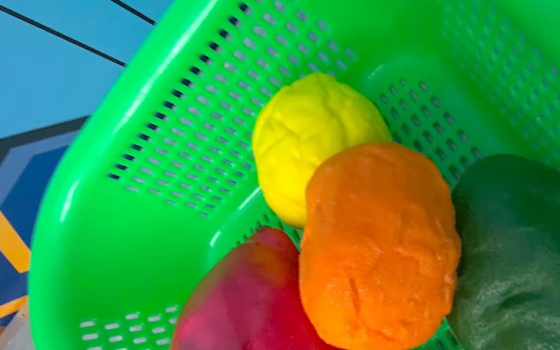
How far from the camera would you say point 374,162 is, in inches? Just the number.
5.7
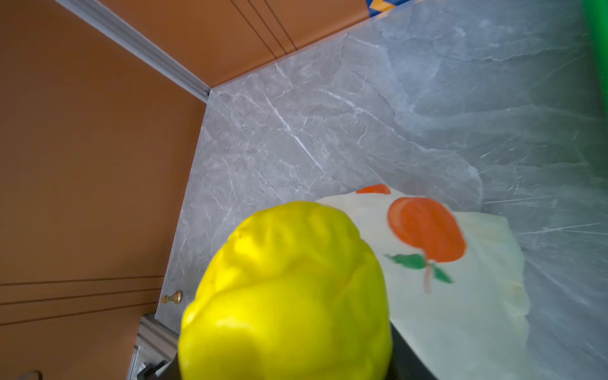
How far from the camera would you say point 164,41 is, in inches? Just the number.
25.2
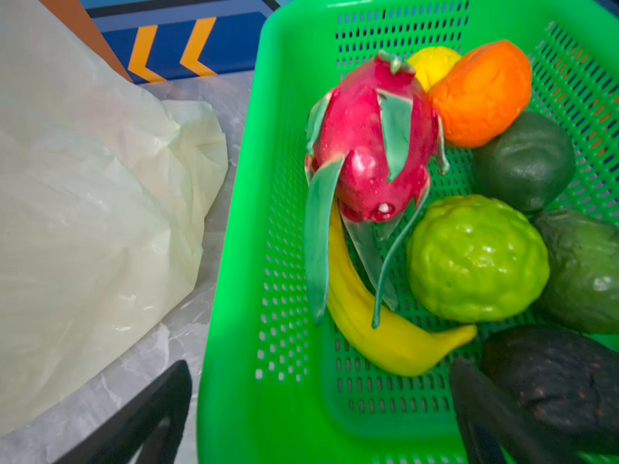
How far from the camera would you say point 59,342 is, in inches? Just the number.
5.9
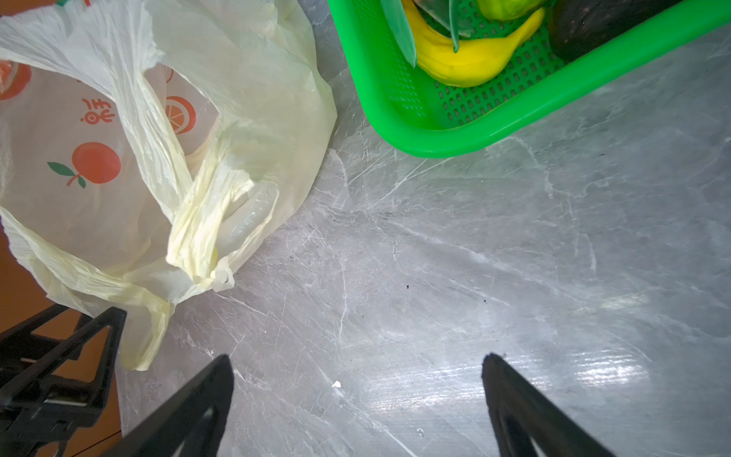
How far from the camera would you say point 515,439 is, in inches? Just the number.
3.1
